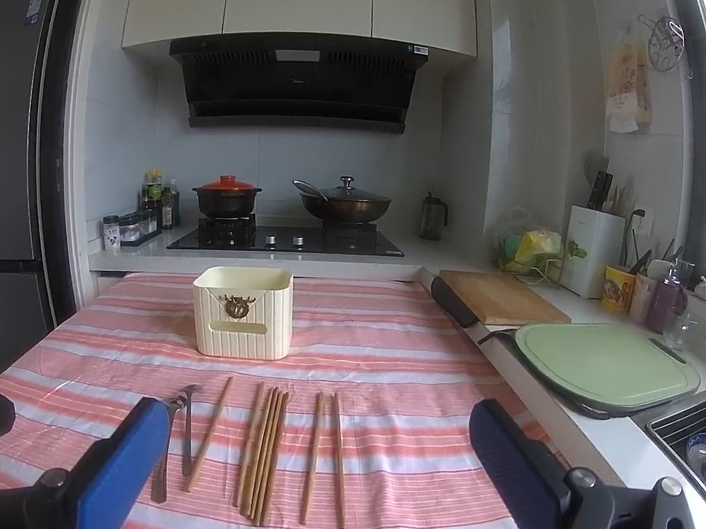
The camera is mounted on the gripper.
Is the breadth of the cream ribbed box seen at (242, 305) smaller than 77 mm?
no
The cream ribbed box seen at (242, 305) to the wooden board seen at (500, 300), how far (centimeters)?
about 52.8 cm
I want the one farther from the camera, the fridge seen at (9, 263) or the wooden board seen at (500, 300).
the fridge
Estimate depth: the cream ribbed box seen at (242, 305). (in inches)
about 22.6 in
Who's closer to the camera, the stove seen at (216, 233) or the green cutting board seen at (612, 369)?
the green cutting board
